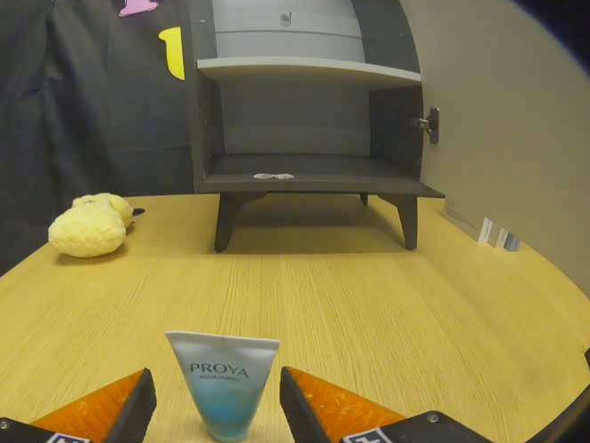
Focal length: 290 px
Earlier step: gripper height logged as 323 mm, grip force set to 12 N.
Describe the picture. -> A gripper with orange pads faces a PROYA tube on a wooden table, with a yellow plush toy and a dark cabinet on legs behind it.
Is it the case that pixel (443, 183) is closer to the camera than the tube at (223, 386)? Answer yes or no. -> No
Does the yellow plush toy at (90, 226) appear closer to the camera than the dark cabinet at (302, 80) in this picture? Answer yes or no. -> Yes
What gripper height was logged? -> 323 mm
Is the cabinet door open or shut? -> The cabinet door is open.
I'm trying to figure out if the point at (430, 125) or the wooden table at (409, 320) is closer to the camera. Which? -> wooden table
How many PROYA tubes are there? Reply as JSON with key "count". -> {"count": 1}
